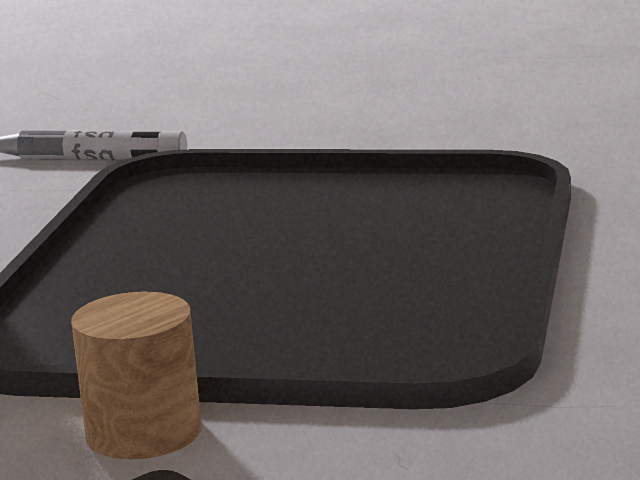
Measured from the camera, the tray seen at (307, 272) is 86.8 centimeters away.
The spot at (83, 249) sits 91.9 centimeters from the camera.
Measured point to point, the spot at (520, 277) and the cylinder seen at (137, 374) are 23.8 centimeters apart.
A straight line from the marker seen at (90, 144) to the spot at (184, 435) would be 39.8 centimeters long.
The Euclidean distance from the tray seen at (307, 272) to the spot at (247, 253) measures 4.5 centimeters.
